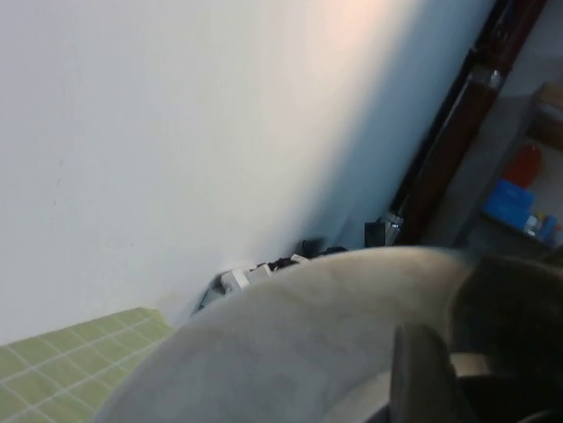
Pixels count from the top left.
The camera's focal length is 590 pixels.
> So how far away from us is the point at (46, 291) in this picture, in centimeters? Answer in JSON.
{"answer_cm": 50.6}
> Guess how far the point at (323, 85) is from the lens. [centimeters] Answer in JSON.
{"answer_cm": 77.9}
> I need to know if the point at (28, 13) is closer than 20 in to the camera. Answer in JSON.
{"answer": true}
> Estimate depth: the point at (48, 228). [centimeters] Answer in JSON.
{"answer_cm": 46.9}
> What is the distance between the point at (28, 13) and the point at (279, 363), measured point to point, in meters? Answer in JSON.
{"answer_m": 0.312}
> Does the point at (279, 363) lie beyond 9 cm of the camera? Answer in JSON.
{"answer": true}
